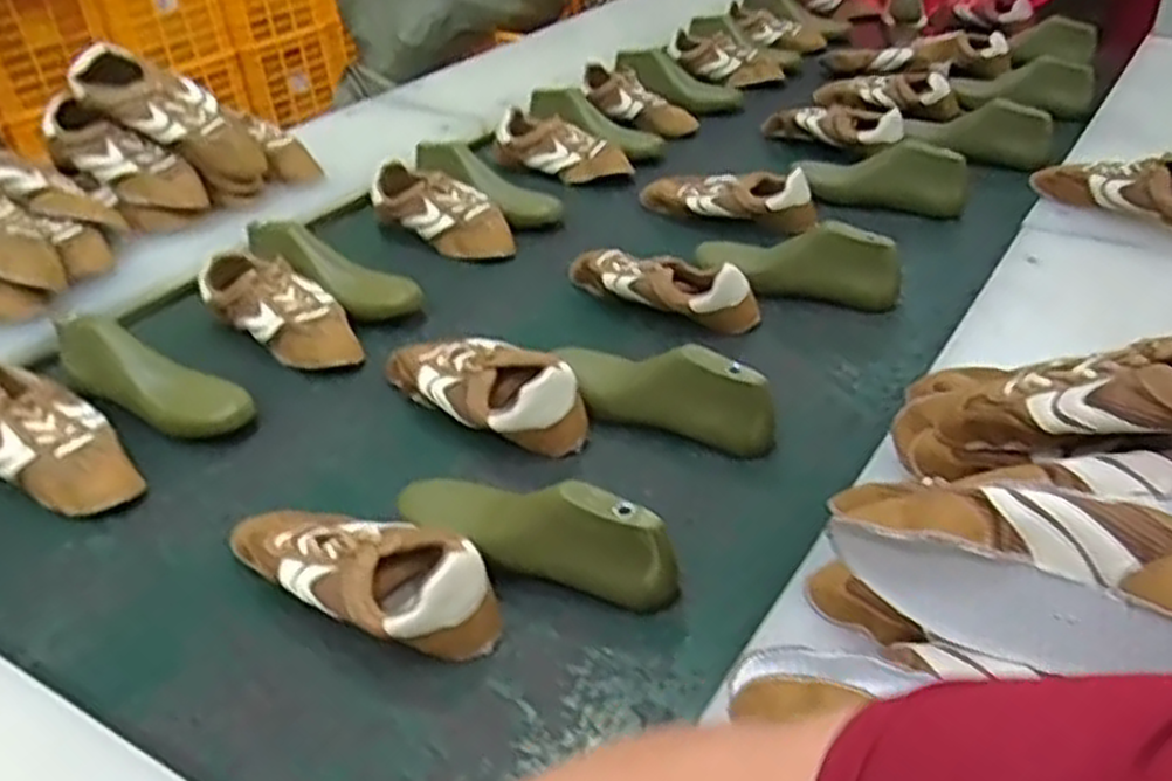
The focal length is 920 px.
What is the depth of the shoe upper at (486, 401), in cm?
89.5
